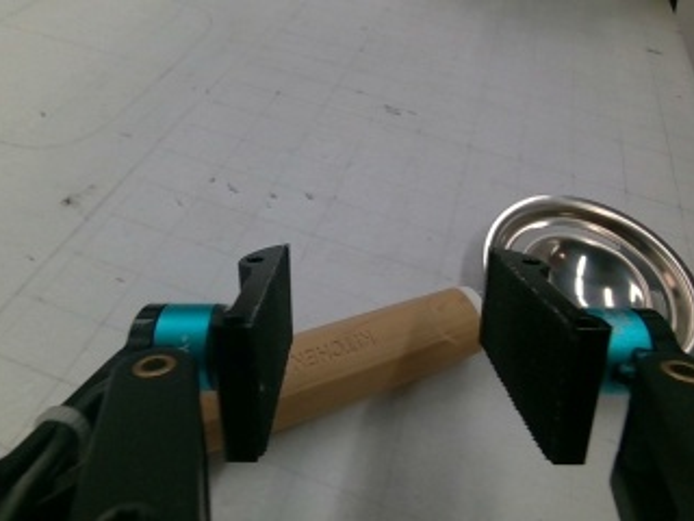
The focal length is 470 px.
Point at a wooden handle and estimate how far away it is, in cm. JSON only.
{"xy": [378, 350], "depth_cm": 12.7}
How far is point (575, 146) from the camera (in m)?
0.227
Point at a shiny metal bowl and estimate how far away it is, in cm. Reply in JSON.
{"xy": [614, 265], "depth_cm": 17.2}
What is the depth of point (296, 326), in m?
0.148
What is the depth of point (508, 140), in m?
0.224
